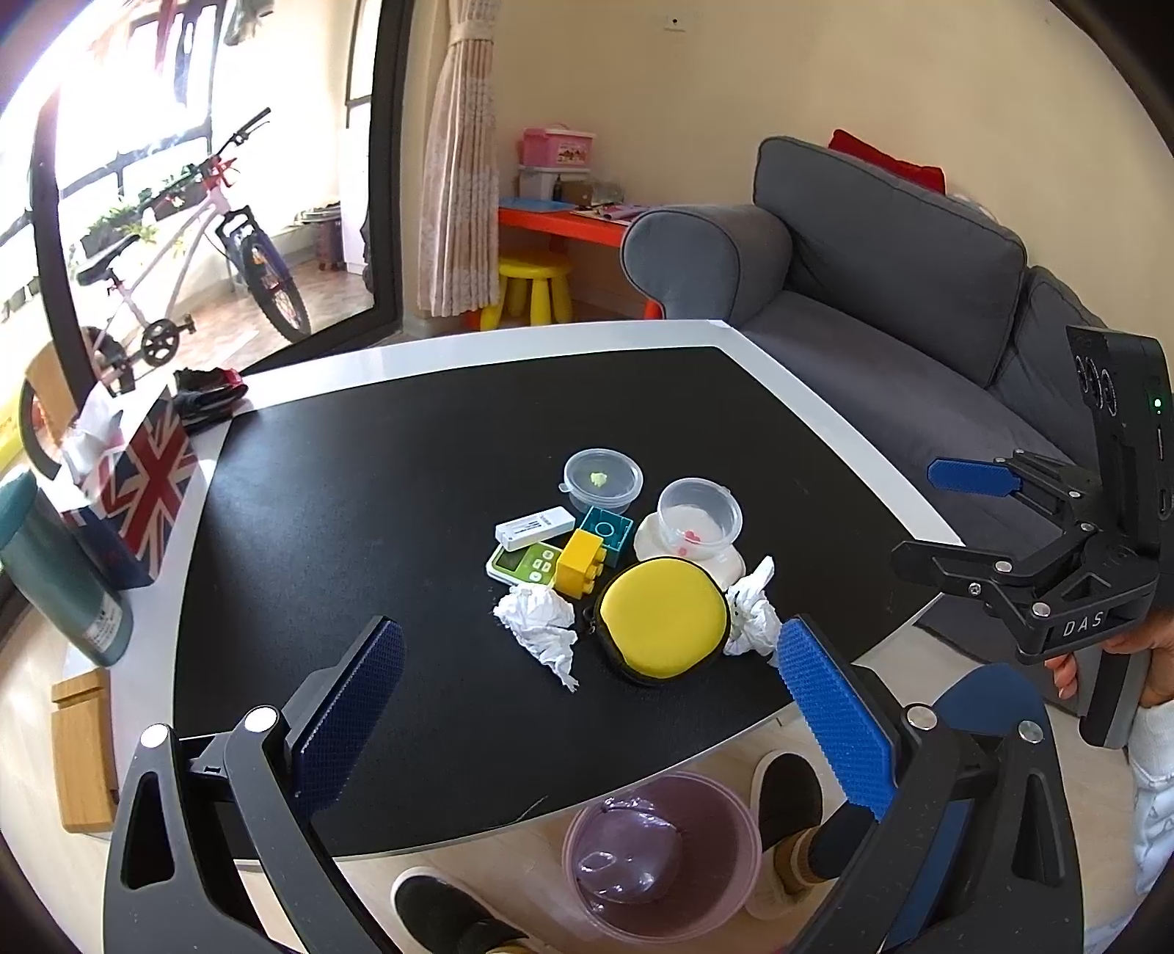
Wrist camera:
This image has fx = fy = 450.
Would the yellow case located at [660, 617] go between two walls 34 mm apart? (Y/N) N
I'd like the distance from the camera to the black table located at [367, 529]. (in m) about 0.308 m
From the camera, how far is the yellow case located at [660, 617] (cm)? about 24.7 cm
